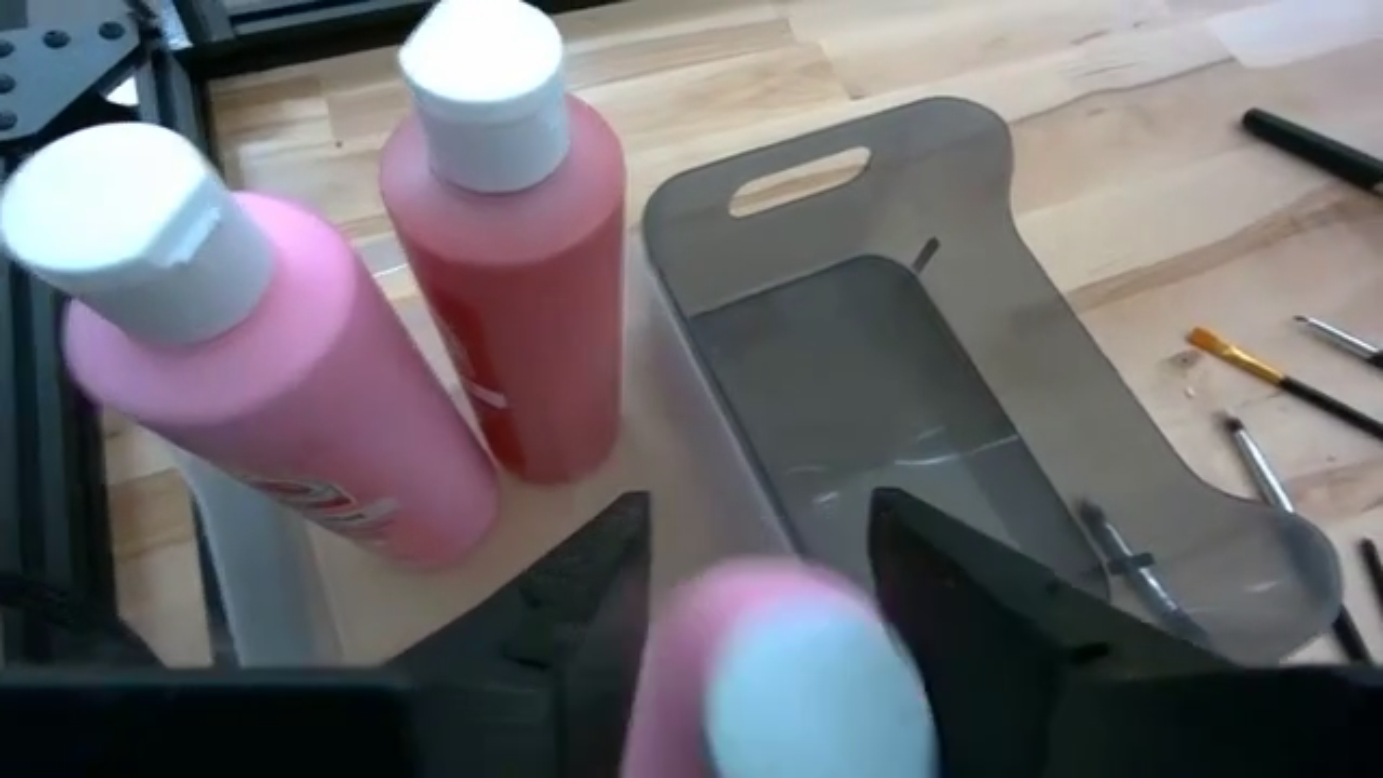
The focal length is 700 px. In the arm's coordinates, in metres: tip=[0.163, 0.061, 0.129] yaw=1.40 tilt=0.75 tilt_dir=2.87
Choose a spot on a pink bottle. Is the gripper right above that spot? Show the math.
Pink bottle: pixel (789, 671)
Spot straight below the gripper: (687, 611)
Offset right in the image: about 0.000 m
Offset up in the image: about -0.022 m
Image right, in the arm's axes = (cos(yaw), sin(yaw)) = (cos(1.40), sin(1.40)) = (0.170, 0.985)
Image up, in the arm's axes = (-sin(yaw), cos(yaw)) = (-0.985, 0.170)
Move = offset right * image right + offset up * image up = 0.000 * (0.170, 0.985) + (-0.022) * (-0.985, 0.170) = (0.022, -0.004) m
New position = tip + move = (0.163, 0.061) + (0.022, -0.004) = (0.185, 0.057) m
Length of the move = sqrt(0.022^2 + (-0.004)^2) = 0.022 m
Lined up (within 0.02 m)? 0.022 >= 0.02, so no
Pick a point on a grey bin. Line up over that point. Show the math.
Grey bin: pixel (951, 433)
Spot straight below the gripper: (687, 611)
Offset right in the image: about 0.106 m
Offset up in the image: about 0.071 m
Image right, in the arm's axes = (cos(yaw), sin(yaw)) = (cos(1.40), sin(1.40)) = (0.170, 0.985)
Image up, in the arm's axes = (-sin(yaw), cos(yaw)) = (-0.985, 0.170)
Move = offset right * image right + offset up * image up = 0.106 * (0.170, 0.985) + 0.071 * (-0.985, 0.170) = (-0.052, 0.116) m
New position = tip + move = (0.163, 0.061) + (-0.052, 0.116) = (0.111, 0.177) m
Length of the move = sqrt((-0.052)^2 + 0.116^2) = 0.127 m
Lined up already (within 0.02 m)? 0.127 >= 0.02, so no
